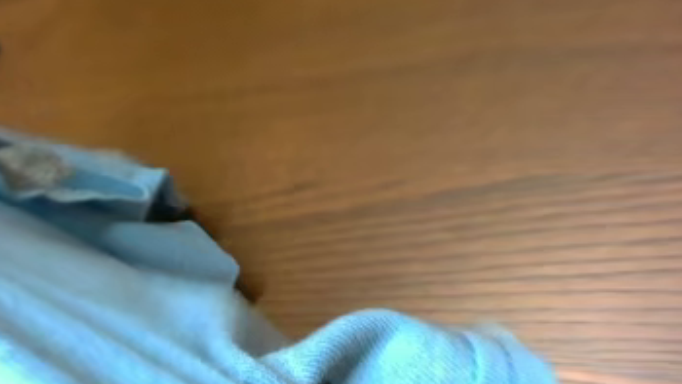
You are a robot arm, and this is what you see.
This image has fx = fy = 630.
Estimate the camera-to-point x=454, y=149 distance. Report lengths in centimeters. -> About 43.8 centimetres
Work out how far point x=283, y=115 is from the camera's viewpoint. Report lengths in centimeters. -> About 49.9 centimetres
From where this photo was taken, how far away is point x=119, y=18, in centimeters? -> About 61.5 centimetres
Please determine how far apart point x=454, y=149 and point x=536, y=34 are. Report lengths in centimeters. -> About 10.1 centimetres
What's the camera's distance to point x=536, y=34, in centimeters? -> About 45.2 centimetres
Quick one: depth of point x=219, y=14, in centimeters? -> About 56.9 centimetres
